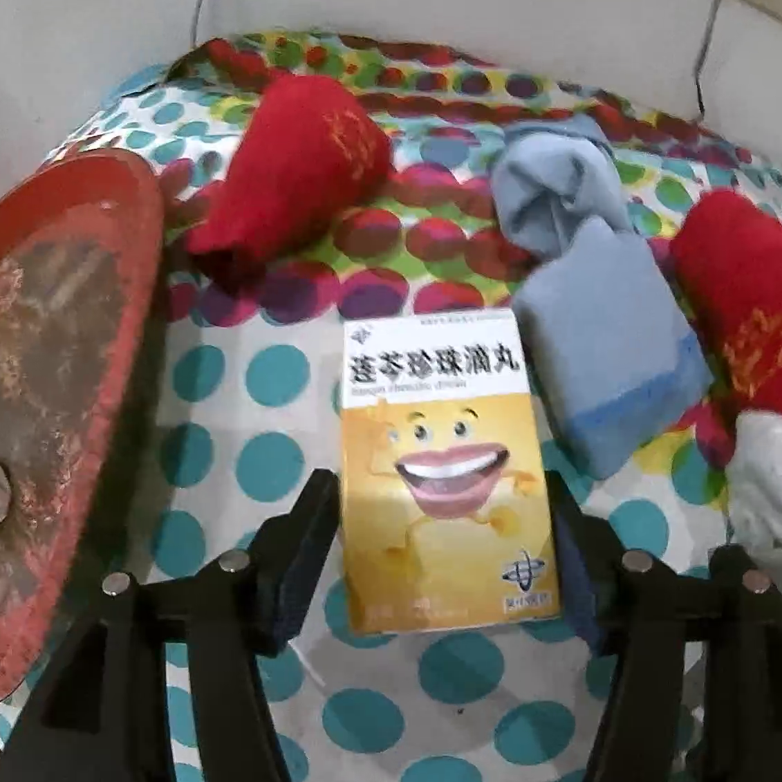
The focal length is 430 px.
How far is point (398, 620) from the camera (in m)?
0.084
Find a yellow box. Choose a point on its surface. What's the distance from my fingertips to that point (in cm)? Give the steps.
Where the fingertips would meet: at (434, 473), depth ≈ 13.1 cm
Yellow box: at (448, 543), depth ≈ 9.2 cm
Forward = object depth - fingertip depth = 9.2 - 13.1 = -3.9 cm
Right of the fingertips ≈ 0.3 cm
Down from the fingertips ≈ 0.7 cm
Total distance = sqrt(forward^2 + right^2 + down^2) = sqrt((-3.9)^2 + 0.3^2 + 0.7^2) = 4.0 cm
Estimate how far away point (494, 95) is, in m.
0.233
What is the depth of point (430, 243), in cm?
17.3
